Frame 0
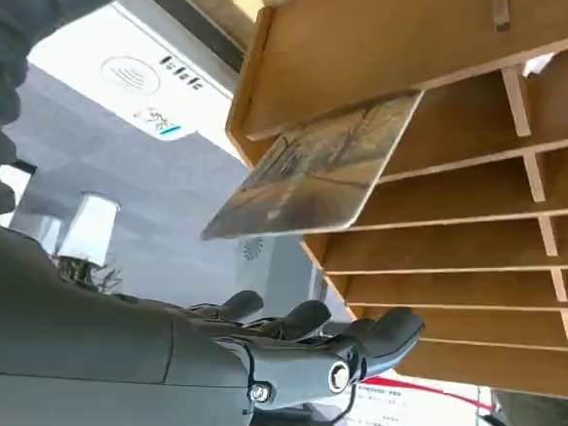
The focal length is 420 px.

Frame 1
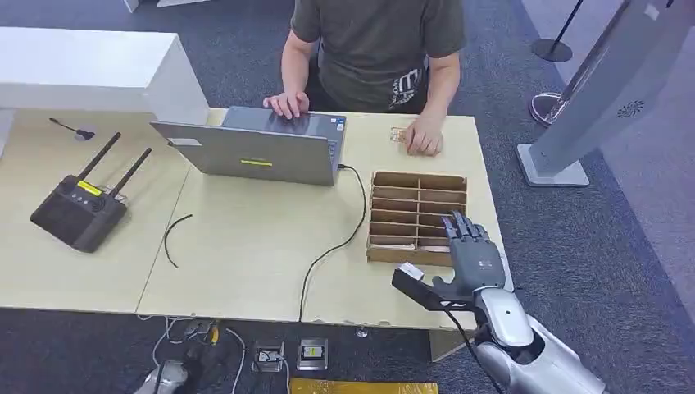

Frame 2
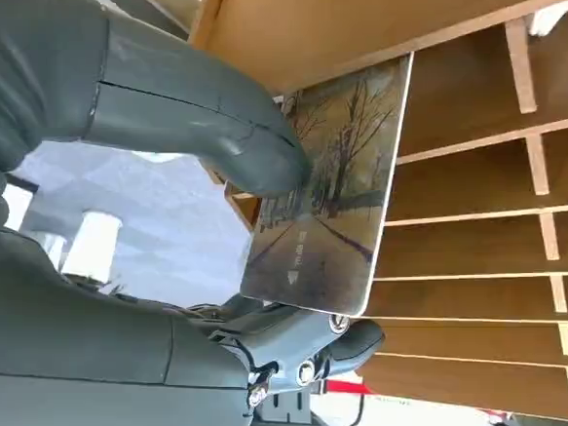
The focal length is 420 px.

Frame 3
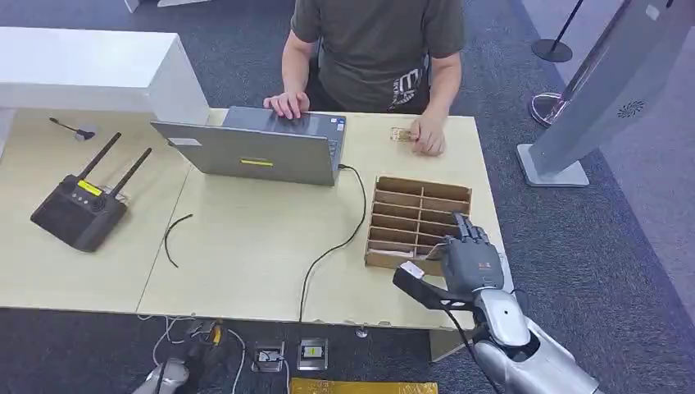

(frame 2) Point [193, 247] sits 332.2 centimetres from the camera.
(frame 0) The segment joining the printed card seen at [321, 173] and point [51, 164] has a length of 278.8 centimetres.
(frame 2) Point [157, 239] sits 329.5 centimetres from the camera.
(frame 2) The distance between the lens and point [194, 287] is 453.9 centimetres.
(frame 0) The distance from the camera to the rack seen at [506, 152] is 12.4 centimetres.
